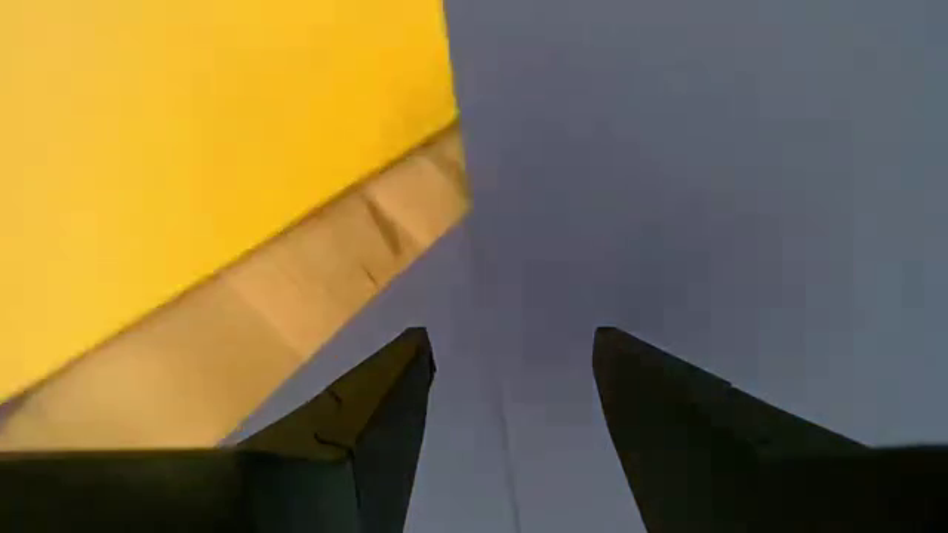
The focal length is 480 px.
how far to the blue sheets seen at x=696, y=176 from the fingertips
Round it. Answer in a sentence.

That's about 6 centimeters.

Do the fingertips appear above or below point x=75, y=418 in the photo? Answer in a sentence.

In the photo, the fingertips are above point x=75, y=418.

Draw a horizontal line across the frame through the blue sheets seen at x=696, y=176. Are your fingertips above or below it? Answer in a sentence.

The fingertips appear below the blue sheets seen at x=696, y=176 in the frame.

